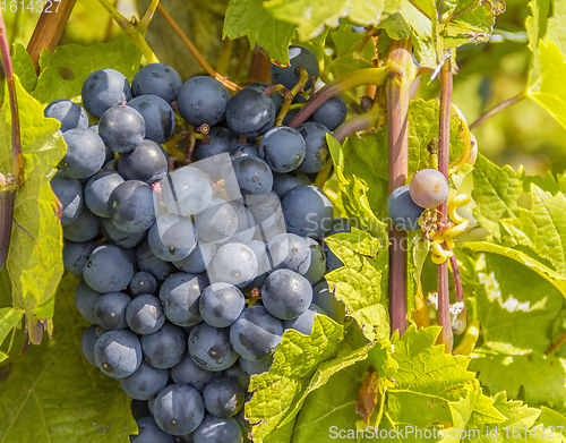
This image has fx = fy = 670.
How far do you reckon the grapevine leaf seen at 361,279 is from the individual round grape seen at 182,298?
=> Roughly 4.9 cm.
I want to know how far the grapevine leaf seen at 361,279 is from the camera.
=> I'd estimate 18.4 cm.
what is distance of the surface at 301,58 to the camera
=> Approximately 20.7 cm.
How far is the grape stem seen at 443,209 from where the picture was taken?
=> It's about 18.3 cm away.
